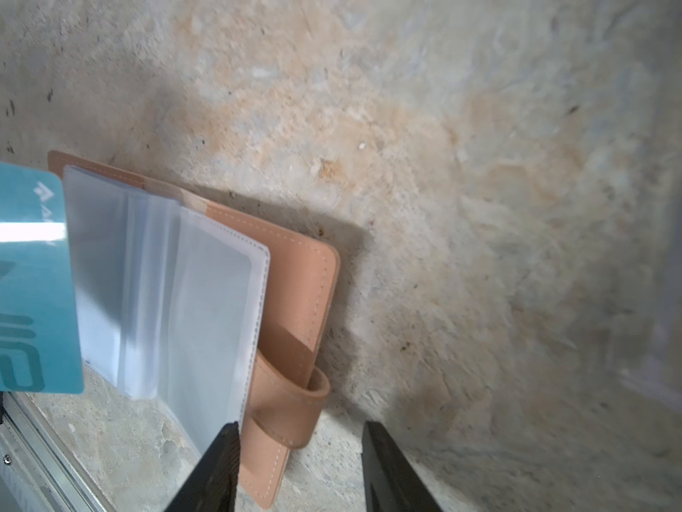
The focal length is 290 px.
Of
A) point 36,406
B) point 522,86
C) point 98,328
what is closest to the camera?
point 522,86

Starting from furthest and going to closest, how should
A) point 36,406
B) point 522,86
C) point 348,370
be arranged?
1. point 36,406
2. point 348,370
3. point 522,86

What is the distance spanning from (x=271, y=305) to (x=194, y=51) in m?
0.101

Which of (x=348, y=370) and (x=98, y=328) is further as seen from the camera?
(x=98, y=328)

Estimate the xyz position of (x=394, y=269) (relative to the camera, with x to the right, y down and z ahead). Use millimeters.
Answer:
(17, 4, 98)

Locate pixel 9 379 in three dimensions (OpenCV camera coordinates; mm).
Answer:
(-131, 45, 94)

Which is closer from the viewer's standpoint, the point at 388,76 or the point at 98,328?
the point at 388,76

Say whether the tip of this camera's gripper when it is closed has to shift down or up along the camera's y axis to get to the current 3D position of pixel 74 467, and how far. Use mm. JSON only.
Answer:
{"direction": "down", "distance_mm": 100}

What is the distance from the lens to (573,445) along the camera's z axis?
0.288 feet

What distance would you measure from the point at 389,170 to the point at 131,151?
0.418ft

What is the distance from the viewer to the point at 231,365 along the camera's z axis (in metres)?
0.102

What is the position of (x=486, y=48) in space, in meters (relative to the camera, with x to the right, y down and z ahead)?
(0.037, -0.050, 0.084)

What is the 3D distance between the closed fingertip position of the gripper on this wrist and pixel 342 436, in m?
0.026

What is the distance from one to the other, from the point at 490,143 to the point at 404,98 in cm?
2.7

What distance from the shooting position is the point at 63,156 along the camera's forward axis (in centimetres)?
13.7

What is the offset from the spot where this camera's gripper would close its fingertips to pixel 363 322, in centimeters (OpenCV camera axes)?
(2.0, -3.3, 1.2)

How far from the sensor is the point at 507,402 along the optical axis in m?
0.092

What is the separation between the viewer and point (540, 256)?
0.084 metres

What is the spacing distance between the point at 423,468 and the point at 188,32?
0.179 metres

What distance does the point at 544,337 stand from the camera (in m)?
0.086

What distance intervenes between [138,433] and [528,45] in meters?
0.244

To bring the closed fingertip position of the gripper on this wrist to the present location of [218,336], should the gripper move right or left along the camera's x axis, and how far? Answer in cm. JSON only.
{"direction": "left", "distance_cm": 3.6}

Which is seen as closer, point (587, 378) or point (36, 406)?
point (587, 378)

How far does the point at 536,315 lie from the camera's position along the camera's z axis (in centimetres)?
8.6

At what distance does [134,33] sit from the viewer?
12.3 centimetres

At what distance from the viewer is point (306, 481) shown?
121mm

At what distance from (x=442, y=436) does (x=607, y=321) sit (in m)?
0.055
